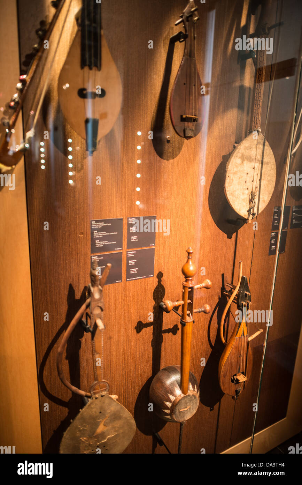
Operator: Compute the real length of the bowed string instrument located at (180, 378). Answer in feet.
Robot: 2.8 ft.
